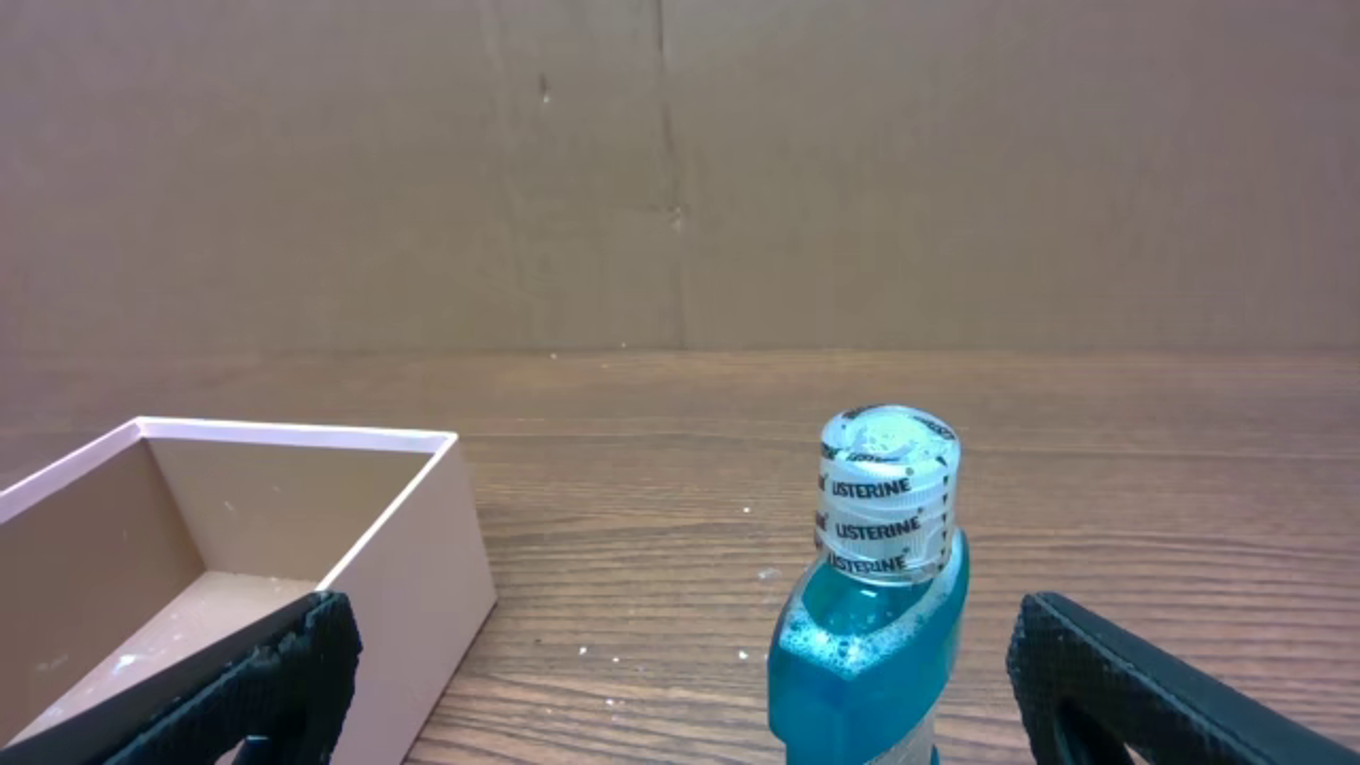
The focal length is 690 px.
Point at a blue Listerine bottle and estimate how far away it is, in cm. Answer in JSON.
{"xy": [872, 619], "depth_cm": 15.5}
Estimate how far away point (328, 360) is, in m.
0.684
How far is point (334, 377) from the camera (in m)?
0.645
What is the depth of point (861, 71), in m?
0.512
